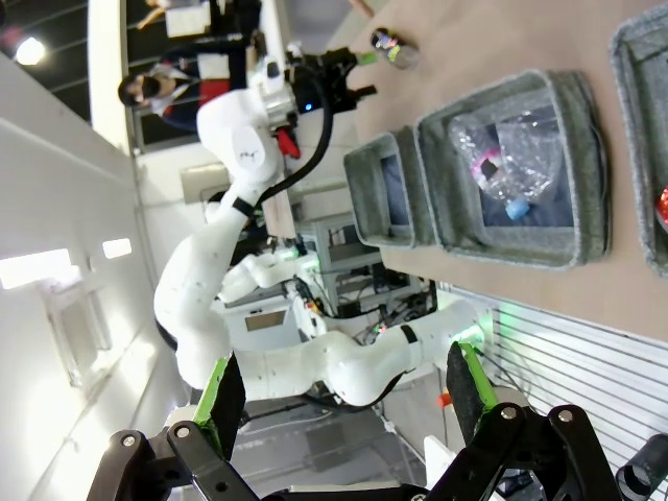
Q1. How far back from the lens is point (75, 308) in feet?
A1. Approx. 7.8 ft.

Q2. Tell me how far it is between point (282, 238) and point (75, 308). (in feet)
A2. Approx. 5.4 ft.

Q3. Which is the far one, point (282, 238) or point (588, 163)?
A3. Point (282, 238).

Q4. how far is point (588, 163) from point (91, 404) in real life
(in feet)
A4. Approx. 9.0 ft.

